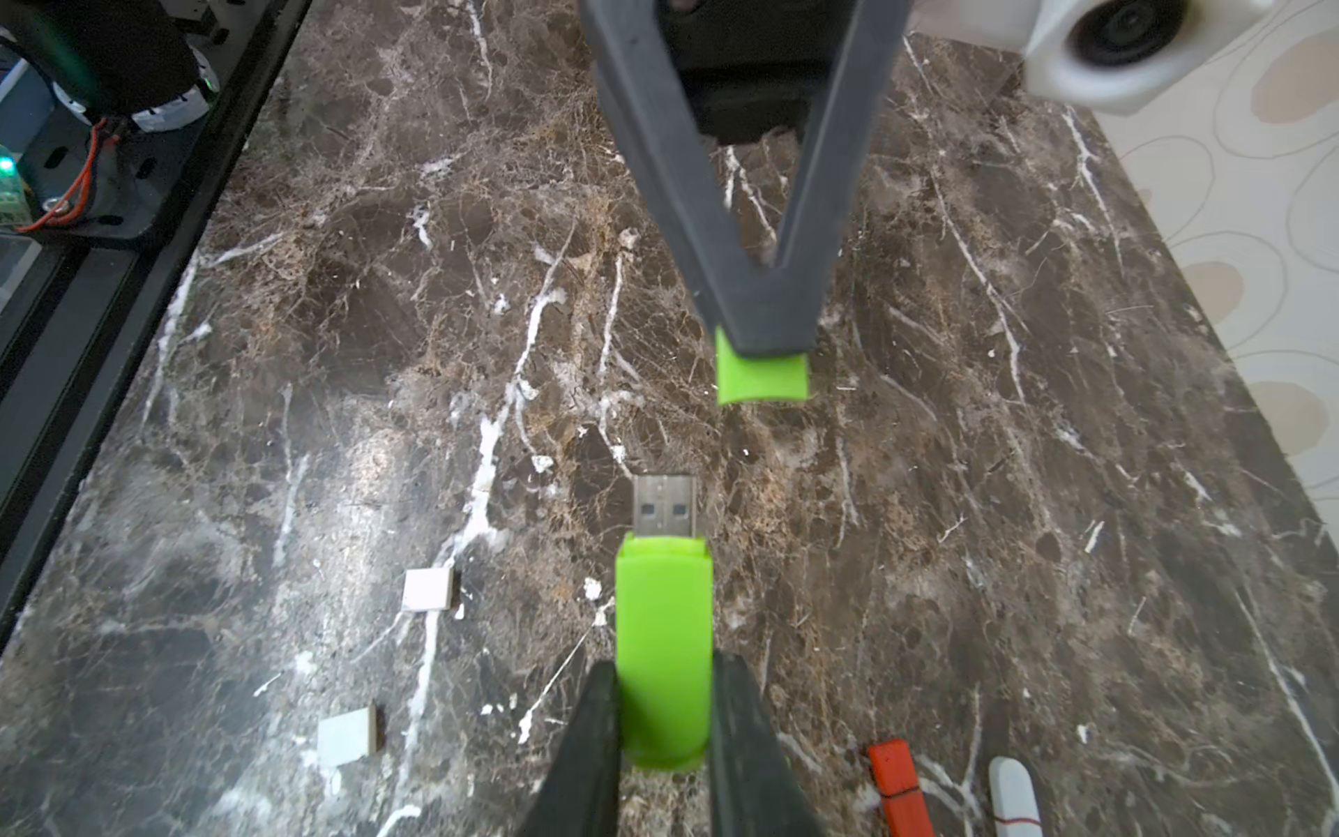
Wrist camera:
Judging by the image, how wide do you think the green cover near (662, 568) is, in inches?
0.7
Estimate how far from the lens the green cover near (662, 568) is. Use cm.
8.8
